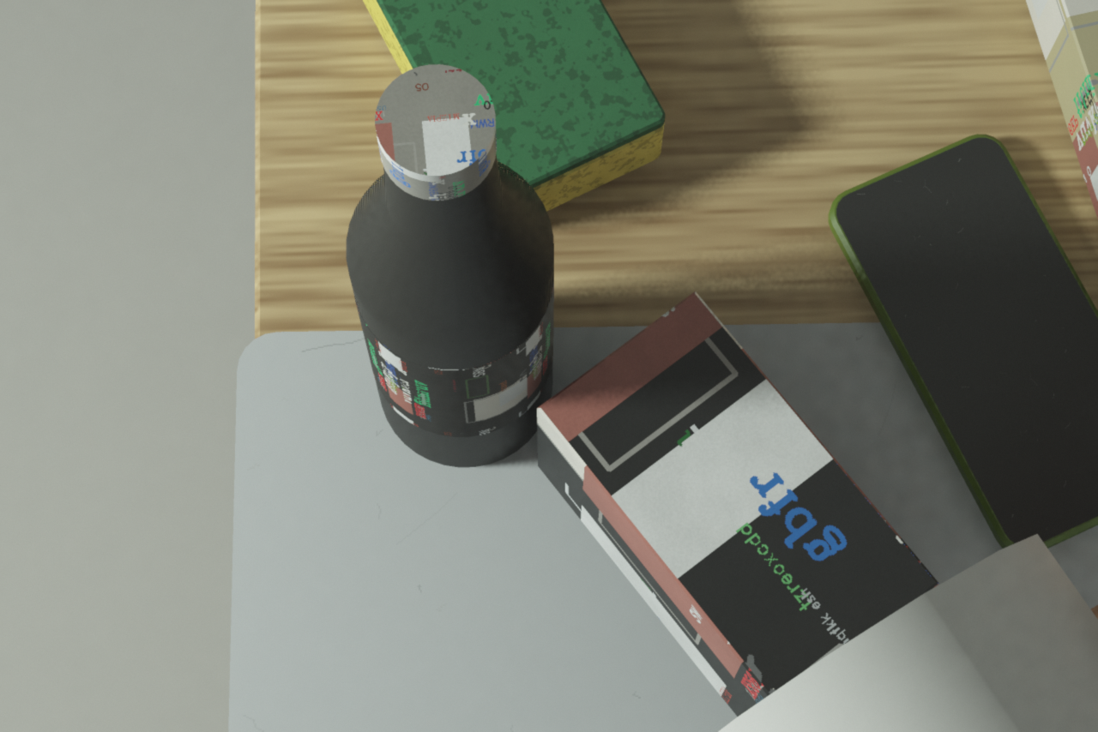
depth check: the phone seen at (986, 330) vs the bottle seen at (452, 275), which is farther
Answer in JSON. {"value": "phone"}
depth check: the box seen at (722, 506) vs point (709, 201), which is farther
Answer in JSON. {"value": "point (709, 201)"}
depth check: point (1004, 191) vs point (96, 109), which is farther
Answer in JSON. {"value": "point (96, 109)"}
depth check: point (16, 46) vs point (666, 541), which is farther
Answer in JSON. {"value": "point (16, 46)"}
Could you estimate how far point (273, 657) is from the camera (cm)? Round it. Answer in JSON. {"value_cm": 76}
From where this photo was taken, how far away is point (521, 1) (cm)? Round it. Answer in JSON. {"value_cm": 79}
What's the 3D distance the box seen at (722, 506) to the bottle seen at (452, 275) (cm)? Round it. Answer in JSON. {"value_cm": 13}
